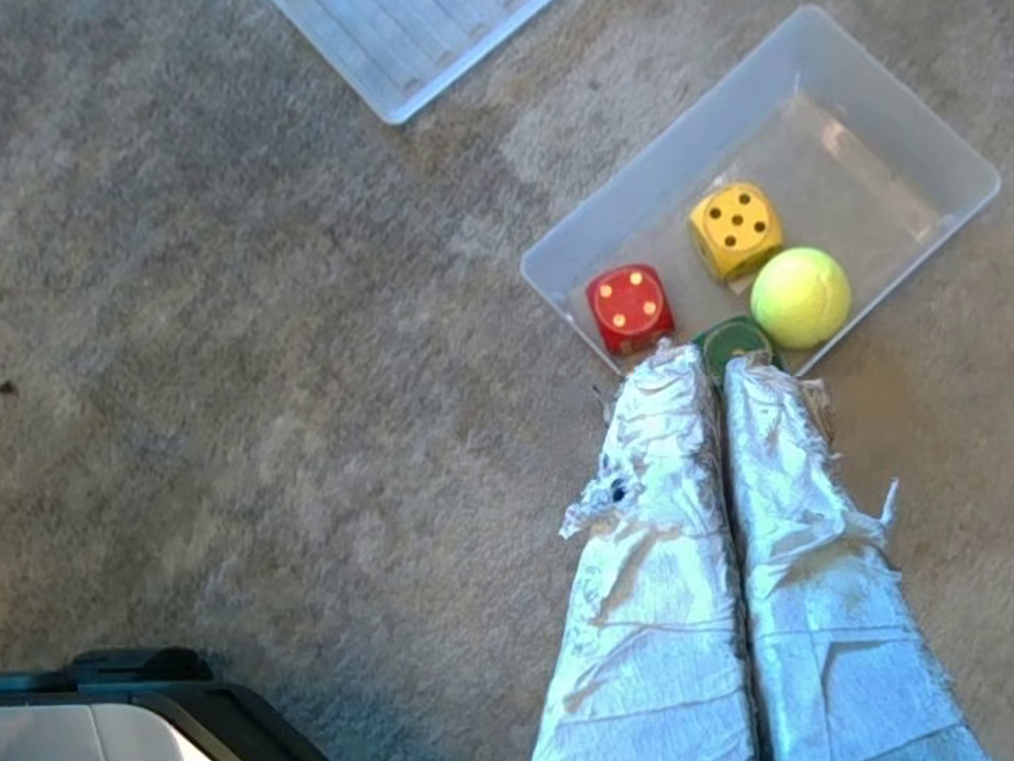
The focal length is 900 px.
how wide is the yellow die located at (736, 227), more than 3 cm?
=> Yes
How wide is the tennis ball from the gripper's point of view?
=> 6.4 cm
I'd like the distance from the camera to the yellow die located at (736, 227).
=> 59.4 cm
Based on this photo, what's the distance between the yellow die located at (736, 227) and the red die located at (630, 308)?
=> 8.9 cm
